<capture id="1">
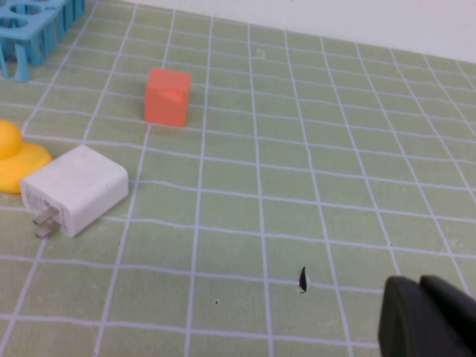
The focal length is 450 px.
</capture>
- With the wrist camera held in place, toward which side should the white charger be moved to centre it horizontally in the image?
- Right.
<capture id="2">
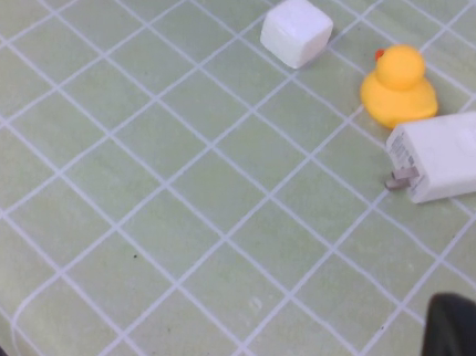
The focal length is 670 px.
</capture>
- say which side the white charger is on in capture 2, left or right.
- Right.
